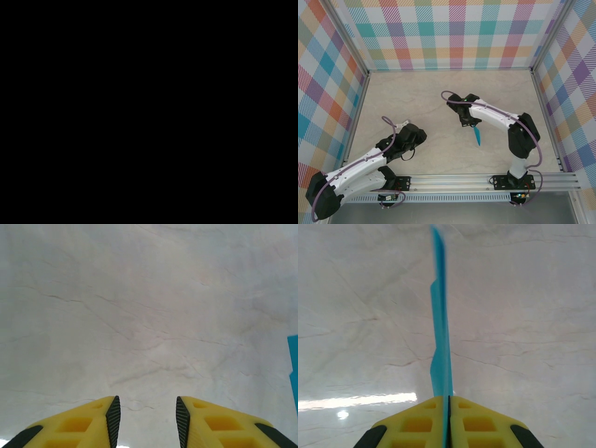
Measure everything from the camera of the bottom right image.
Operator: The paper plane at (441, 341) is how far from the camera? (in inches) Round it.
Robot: 8in or so.
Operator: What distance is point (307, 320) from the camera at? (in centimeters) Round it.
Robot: Approximately 15cm.
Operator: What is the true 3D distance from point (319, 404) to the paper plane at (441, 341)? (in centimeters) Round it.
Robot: Roughly 13cm in a straight line.
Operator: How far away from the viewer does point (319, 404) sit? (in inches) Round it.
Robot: The depth is 7in.
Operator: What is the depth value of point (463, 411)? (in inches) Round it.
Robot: Estimated at 3in.
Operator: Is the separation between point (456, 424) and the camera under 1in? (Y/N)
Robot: N
